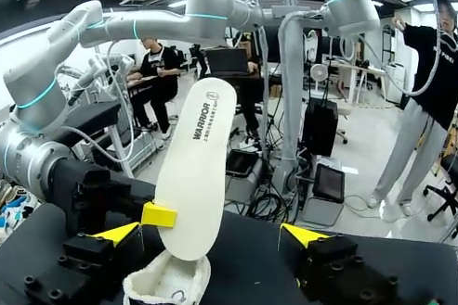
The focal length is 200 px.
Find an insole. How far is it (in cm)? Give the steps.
Pixel: (189, 185)
Edge pixels: (162, 164), (224, 172)
Size in pixels = √((224 - 162)² + (172 - 164)²) = 63 px
True size ≈ 7.6 cm
Depth = focal length × true size / size in pixels = 200 × 7.6 / 63 = 24.1 cm
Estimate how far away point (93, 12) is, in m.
0.386
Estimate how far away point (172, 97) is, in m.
2.433
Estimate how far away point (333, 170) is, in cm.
104.5
